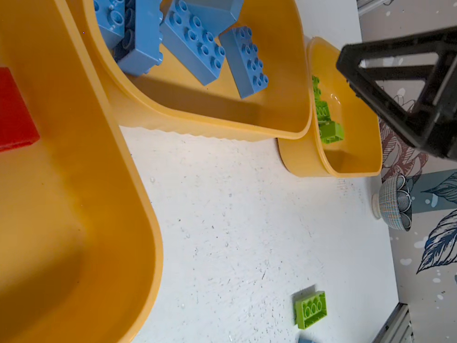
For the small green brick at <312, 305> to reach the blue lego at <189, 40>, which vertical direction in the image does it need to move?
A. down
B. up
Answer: B. up
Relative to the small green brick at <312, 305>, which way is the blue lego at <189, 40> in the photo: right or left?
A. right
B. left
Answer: B. left
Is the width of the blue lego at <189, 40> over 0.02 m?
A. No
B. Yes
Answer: B. Yes
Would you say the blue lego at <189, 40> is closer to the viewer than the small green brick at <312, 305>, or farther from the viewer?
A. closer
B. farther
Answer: A. closer
